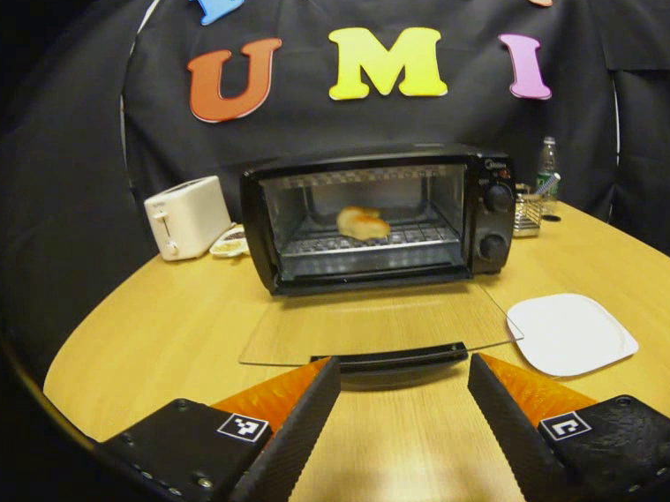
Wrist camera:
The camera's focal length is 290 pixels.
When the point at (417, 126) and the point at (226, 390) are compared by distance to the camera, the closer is the point at (226, 390).
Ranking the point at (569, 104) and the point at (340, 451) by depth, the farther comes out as the point at (569, 104).
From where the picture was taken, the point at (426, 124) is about 68.4 centimeters away.
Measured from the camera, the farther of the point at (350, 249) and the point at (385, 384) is the point at (350, 249).
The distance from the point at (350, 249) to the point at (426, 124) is 55.4 centimeters.
